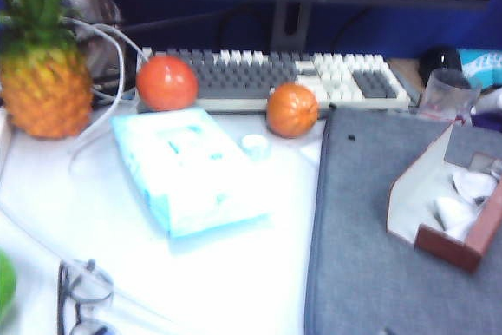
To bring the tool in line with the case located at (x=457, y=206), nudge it right.
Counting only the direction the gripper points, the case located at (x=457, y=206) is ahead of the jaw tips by 294 millimeters.
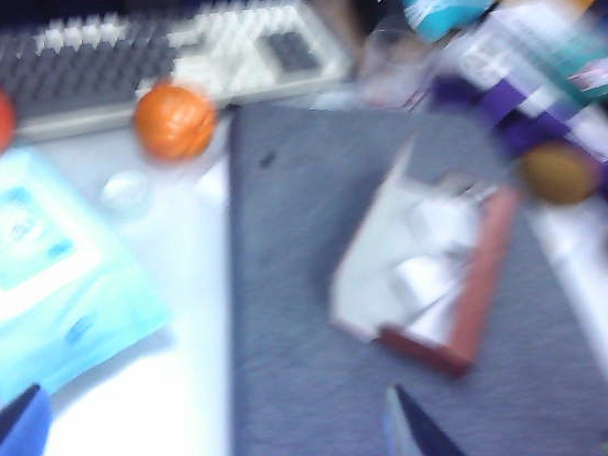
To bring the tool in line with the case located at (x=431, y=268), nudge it right.
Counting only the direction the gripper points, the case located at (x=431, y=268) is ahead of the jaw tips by 246 millimeters.
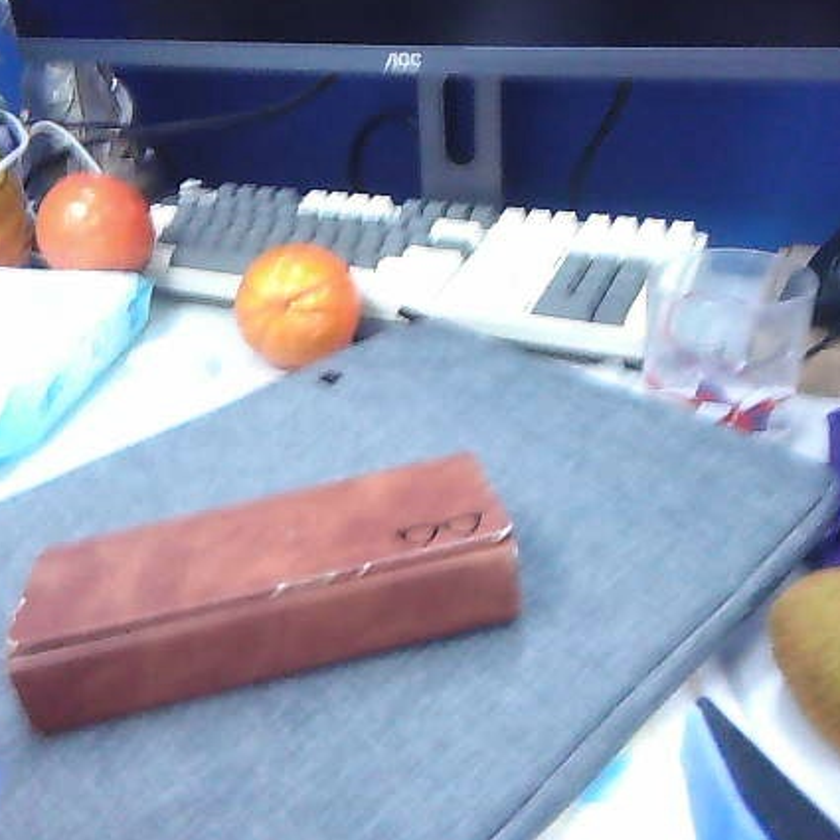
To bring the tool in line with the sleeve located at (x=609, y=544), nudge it right.
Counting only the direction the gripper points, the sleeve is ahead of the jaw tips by 195 millimeters.
